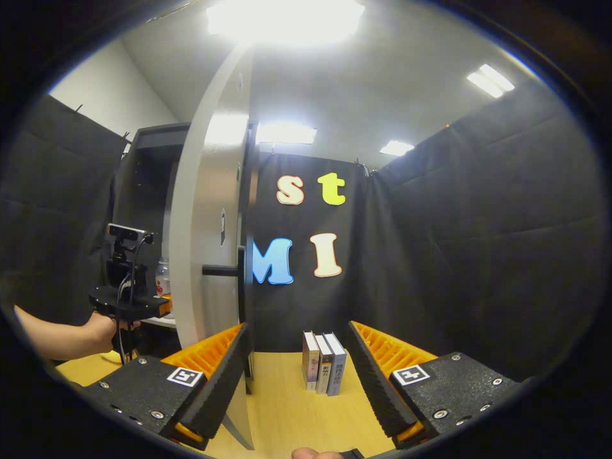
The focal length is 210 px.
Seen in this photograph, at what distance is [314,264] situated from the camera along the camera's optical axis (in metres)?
1.119

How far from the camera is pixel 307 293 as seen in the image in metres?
1.042

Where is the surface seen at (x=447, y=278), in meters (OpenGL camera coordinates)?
(0.602, -0.228, -0.686)

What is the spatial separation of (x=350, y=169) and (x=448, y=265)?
1051 mm

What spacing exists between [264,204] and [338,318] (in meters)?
0.866

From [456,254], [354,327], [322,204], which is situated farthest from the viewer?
[322,204]

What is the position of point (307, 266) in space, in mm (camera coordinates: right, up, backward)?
(10, -234, -1106)

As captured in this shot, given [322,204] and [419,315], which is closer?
[419,315]

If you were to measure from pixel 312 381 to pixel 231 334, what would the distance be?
1.937 feet

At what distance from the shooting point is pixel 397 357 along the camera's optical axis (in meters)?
0.083

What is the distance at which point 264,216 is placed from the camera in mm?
1177

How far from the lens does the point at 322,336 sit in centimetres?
57.3

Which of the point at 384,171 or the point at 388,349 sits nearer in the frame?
the point at 388,349

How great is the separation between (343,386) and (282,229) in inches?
37.56

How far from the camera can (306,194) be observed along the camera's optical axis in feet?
4.239

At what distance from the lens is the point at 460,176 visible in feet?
2.268

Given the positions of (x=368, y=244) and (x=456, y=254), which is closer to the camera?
(x=456, y=254)

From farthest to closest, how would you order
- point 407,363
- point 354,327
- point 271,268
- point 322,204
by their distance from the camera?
point 322,204 > point 271,268 > point 354,327 > point 407,363

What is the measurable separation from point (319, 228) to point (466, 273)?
0.853 m

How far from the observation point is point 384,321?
88.8 cm

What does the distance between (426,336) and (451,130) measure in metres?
1.158

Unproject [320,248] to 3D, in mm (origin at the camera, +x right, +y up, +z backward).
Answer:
(83, -123, -1164)

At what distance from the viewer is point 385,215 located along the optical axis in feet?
3.702
